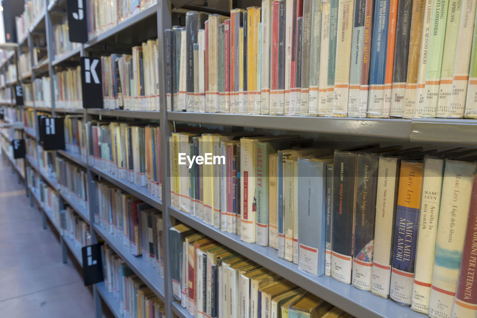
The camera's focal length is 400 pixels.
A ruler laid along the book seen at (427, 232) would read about 21.5 cm.
